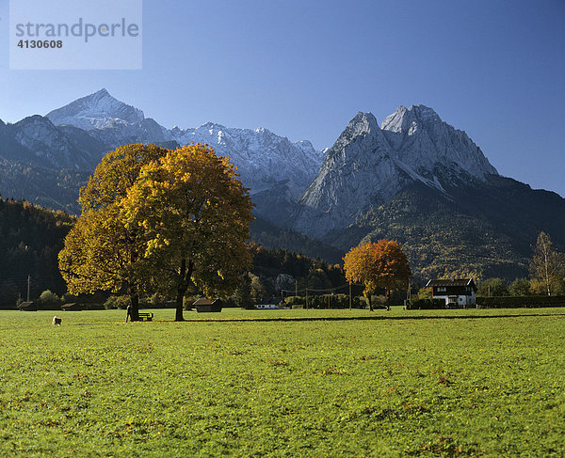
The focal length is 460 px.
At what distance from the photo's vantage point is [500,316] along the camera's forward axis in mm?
58750

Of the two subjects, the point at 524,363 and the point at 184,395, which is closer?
the point at 184,395

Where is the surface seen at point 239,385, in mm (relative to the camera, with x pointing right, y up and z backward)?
(-1412, -5152, -15156)

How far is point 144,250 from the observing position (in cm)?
5112

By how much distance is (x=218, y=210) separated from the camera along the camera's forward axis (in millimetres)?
47094

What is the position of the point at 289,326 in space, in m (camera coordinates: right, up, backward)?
(0.64, -8.92, -41.91)

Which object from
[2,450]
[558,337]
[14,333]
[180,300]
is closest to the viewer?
[2,450]

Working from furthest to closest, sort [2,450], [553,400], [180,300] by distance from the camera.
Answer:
[180,300], [553,400], [2,450]

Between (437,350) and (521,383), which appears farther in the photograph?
(437,350)

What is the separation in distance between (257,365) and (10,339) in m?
20.6

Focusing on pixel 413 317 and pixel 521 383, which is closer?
pixel 521 383

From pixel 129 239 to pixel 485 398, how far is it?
45777 mm

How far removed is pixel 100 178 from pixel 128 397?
1721 inches

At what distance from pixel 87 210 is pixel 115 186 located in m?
4.17

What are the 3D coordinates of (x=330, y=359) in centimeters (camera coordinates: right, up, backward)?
(209, -564, -1981)

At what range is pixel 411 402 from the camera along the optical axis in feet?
42.1

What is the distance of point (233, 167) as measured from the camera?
50.8 metres

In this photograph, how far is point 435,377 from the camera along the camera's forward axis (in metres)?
15.4

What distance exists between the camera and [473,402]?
12.7 m

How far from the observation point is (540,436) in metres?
10.3

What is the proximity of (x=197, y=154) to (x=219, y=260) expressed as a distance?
451 inches

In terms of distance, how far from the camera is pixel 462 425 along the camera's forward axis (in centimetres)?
1117

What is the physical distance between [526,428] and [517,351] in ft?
39.2
